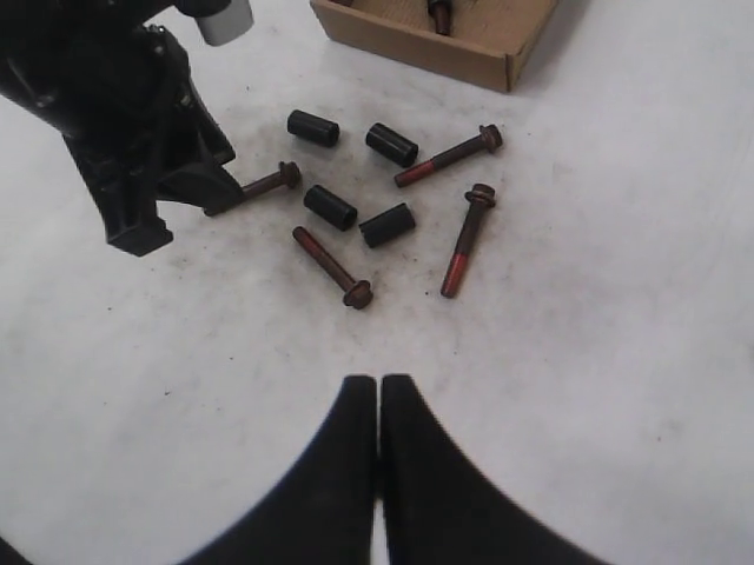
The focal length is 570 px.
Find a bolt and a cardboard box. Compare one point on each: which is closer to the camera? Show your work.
Bolt: pixel (488, 140), depth ≈ 37.6 cm
Cardboard box: pixel (496, 32), depth ≈ 41.9 cm
Depths: 37.6 < 41.9
Closer to the camera: bolt
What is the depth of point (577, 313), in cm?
34.0
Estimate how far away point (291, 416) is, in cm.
35.4
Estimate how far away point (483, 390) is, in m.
0.336
